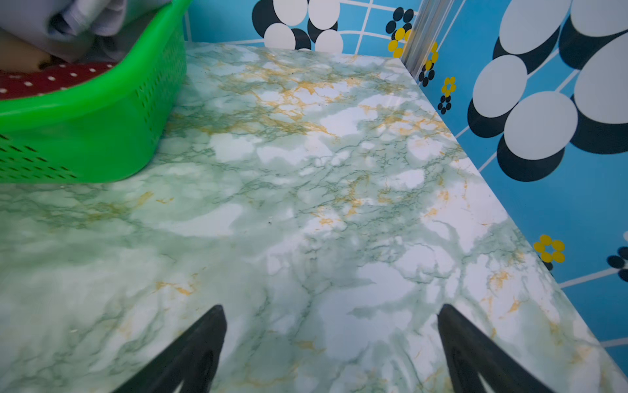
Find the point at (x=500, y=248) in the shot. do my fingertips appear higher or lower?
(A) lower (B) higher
A

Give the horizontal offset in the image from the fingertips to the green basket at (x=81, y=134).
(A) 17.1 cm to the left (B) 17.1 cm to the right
A

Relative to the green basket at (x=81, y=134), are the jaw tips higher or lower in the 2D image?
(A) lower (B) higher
A

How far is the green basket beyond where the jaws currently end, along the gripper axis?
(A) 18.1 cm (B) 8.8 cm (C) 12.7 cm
B

